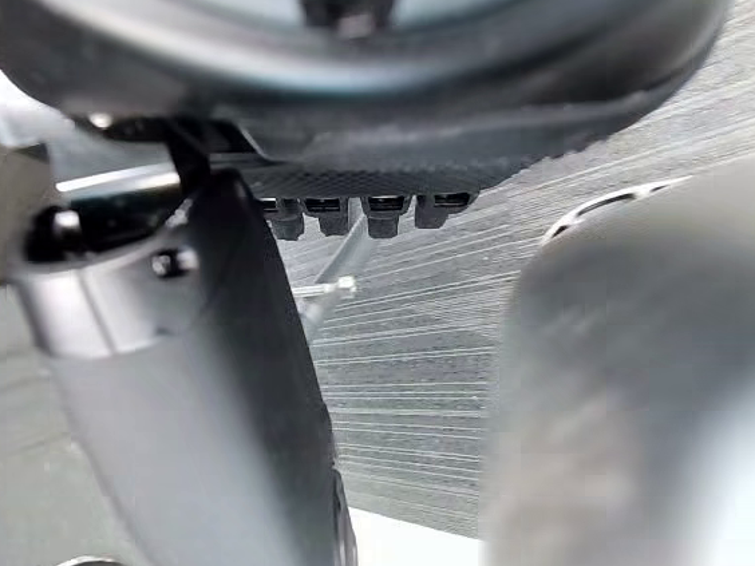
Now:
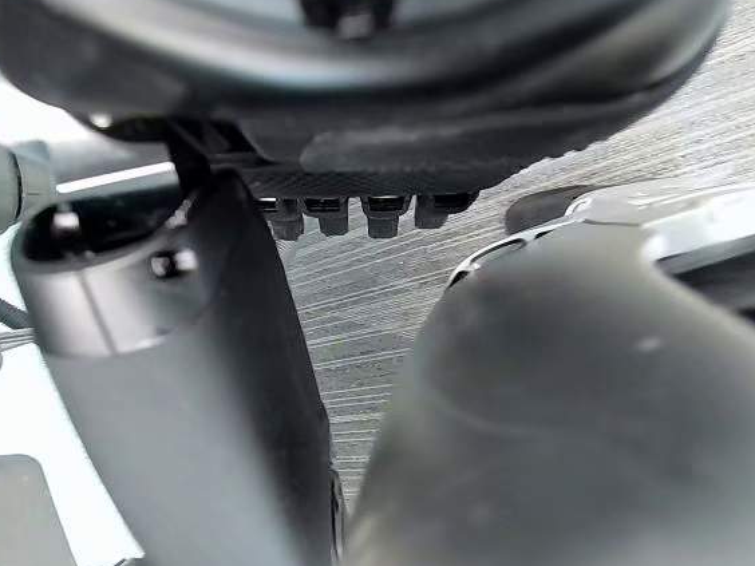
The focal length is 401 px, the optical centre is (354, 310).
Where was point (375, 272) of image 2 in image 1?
[456, 266]
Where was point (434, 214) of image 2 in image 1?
on the gripper
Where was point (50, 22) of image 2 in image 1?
on the gripper
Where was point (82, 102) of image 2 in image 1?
on the gripper
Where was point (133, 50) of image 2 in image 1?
on the gripper
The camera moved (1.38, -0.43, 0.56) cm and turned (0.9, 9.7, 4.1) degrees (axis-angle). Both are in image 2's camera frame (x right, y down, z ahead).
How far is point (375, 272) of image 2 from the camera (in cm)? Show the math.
Match in image 1: (456, 266)
Lens distortion: small
Corrected for the turn = (456, 266) rotated by (-0.9, -9.7, -4.1) degrees = (383, 269)
Disparity in x = 383 - 375 = 8 px, too small to triangulate
Estimated depth ≈ 68.7 cm
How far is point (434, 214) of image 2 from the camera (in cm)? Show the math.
Match in image 1: it moves with the camera, so can't triangulate
Estimated depth ≈ 11.7 cm
